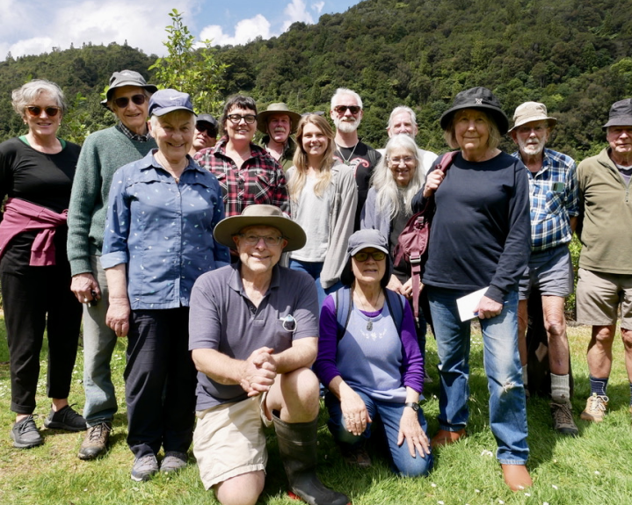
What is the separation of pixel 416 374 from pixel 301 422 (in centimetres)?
95

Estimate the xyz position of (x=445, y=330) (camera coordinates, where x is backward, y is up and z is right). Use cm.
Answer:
(-369, -57, 95)

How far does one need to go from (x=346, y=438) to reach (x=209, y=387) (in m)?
1.01

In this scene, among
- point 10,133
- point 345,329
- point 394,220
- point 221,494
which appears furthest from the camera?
point 10,133

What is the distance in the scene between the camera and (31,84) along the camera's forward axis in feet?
13.0

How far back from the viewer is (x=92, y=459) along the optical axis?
3702 mm

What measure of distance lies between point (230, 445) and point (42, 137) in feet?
9.20

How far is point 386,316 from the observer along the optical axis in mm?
3708

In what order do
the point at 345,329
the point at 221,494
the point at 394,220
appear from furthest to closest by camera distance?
the point at 394,220 → the point at 345,329 → the point at 221,494

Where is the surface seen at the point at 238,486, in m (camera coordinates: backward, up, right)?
(-3.03, -1.39, -0.46)

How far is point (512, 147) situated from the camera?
4519cm

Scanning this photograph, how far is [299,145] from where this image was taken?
4566 millimetres

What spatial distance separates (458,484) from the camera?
3.29 m

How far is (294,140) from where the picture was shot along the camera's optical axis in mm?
5176

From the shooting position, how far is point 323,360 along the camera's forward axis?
354 cm

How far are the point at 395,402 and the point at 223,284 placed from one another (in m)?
1.47

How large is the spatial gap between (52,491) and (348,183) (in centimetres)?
311

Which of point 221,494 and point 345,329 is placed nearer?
point 221,494

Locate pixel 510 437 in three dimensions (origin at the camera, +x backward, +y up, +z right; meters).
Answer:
(-3.34, -1.23, 1.29)

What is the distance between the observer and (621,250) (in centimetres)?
429

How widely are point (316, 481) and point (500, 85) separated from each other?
84872mm

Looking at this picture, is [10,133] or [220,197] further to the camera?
[10,133]

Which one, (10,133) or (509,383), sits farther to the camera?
(10,133)
